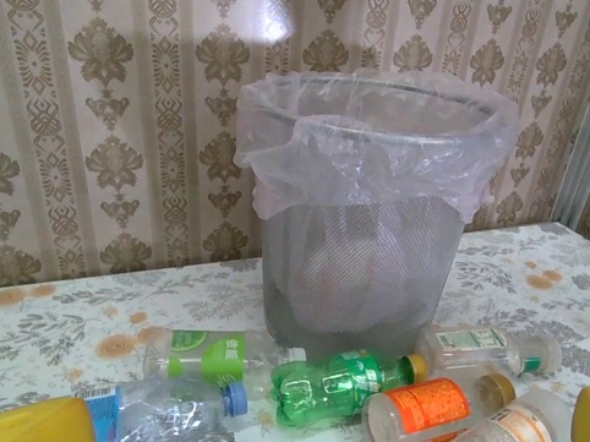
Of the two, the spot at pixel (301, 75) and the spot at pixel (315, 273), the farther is the spot at pixel (301, 75).
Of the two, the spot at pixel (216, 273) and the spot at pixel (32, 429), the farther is the spot at pixel (216, 273).
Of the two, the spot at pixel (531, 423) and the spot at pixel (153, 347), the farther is the spot at pixel (153, 347).
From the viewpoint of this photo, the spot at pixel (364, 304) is 48.2 centimeters away.
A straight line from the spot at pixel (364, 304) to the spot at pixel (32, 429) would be 42.2 centimeters long.
